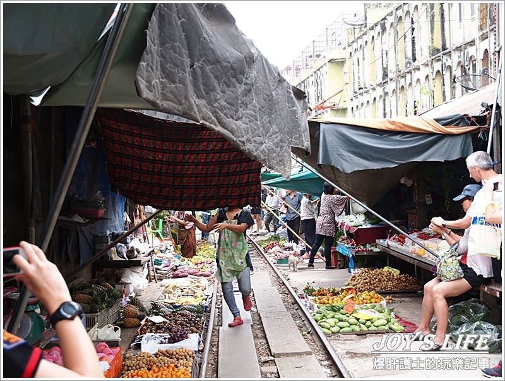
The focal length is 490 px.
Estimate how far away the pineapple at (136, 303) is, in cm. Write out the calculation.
Edges: (129, 298), (143, 305)
Actual size ≈ 26.9 cm
Size in the image = sqrt((143 - 129)^2 + (305 - 298)^2) = 16 px
Depth = focal length * actual size / size in the image = 490 * 26.9 / 16 = 823.8 cm
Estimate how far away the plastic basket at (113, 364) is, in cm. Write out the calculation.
Edges: (121, 347), (109, 377)
Actual size ≈ 33.5 cm
Size in the image = sqrt((121 - 109)^2 + (377 - 347)^2) = 32 px
Depth = focal length * actual size / size in the image = 490 * 33.5 / 32 = 513.0 cm
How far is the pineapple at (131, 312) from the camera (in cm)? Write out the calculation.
Edges: (123, 311), (139, 311)
Actual size ≈ 25.1 cm
Size in the image = 139 - 123 = 16 px
Depth = focal length * actual size / size in the image = 490 * 25.1 / 16 = 768.7 cm
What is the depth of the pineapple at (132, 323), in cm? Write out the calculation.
Edges: (123, 322), (140, 322)
Actual size ≈ 25.7 cm
Size in the image = 140 - 123 = 17 px
Depth = focal length * actual size / size in the image = 490 * 25.7 / 17 = 740.8 cm
